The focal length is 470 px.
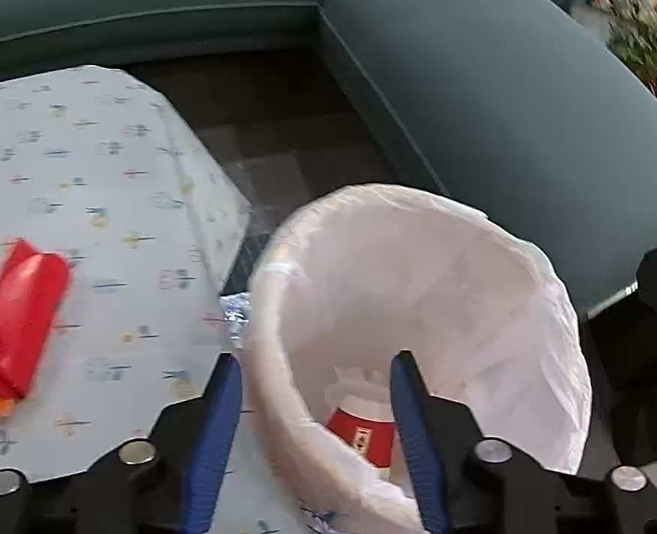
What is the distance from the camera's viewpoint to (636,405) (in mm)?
796

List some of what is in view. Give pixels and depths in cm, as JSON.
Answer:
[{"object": "red packet", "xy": [25, 318], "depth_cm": 22.8}, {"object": "bin", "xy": [554, 325], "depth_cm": 33.3}, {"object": "table", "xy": [48, 150], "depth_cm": 32.2}]

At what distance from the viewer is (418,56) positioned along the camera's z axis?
2.161ft

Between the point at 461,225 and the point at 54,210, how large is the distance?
316 mm

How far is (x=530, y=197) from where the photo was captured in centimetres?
54.8

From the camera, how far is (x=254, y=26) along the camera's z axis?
828mm

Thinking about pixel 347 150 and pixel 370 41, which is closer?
pixel 370 41

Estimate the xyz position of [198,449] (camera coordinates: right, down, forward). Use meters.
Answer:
(-0.025, 0.035, 0.082)

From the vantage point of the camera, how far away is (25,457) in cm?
20.6

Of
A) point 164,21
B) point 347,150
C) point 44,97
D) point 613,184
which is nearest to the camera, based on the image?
point 44,97

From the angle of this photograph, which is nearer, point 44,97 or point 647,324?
point 44,97

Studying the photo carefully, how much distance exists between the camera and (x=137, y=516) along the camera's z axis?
6.5 cm

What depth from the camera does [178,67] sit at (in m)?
1.068

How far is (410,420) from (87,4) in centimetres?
82.7

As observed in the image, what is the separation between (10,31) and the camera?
0.579 meters

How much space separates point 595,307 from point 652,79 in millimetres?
1343

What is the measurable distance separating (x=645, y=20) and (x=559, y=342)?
1.727m

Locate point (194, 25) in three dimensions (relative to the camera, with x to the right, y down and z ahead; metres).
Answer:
(-0.249, -0.449, 0.760)
